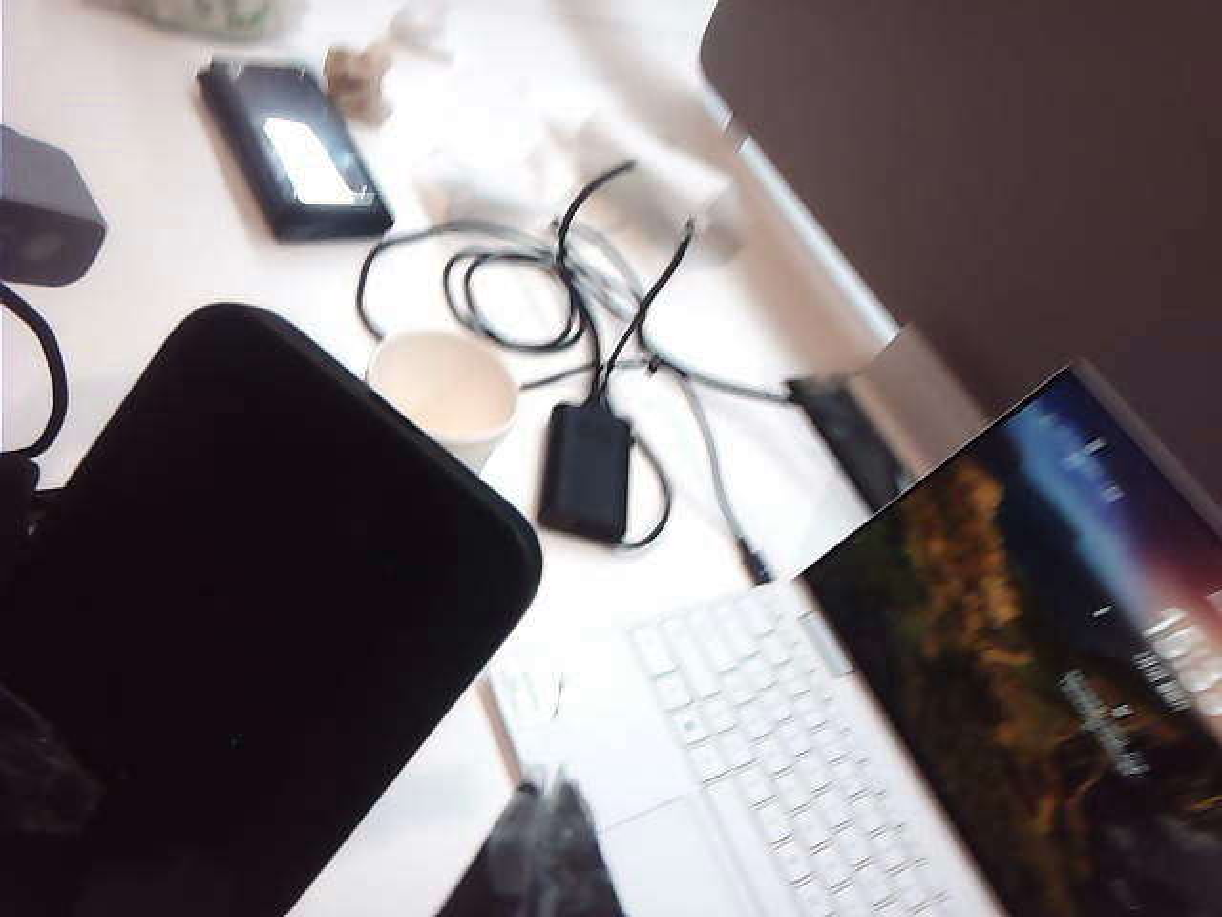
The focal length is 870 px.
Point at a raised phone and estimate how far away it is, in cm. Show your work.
Pixel: (247, 614)
Endpoints: (37, 528), (378, 796)
Size in pixels = √((378 − 37)² + (796 − 528)²) = 434 px
Real size ≈ 8.2 cm
Distance from the camera = focal length × real size ÷ size in pixels = 870 × 8.2 ÷ 434 = 16.4 cm
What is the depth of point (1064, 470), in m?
0.45
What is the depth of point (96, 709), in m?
0.17
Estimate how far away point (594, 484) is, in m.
0.51
